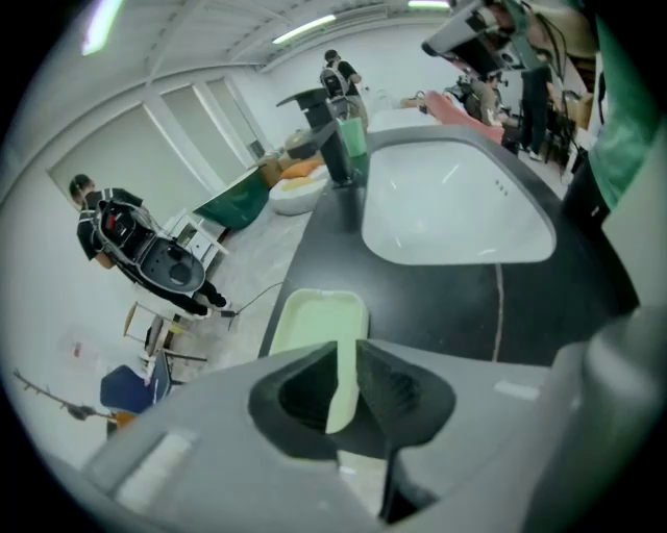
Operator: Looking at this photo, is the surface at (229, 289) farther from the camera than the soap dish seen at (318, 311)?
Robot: Yes.
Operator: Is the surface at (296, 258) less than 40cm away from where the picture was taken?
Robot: Yes.
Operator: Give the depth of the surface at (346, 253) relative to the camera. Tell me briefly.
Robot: Somewhere near 20.2cm.
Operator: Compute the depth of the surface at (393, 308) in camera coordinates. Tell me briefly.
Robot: Roughly 14.5cm from the viewpoint.
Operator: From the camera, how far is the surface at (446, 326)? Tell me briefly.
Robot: 11.7cm.
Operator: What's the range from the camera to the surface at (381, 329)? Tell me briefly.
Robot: 13.9cm.
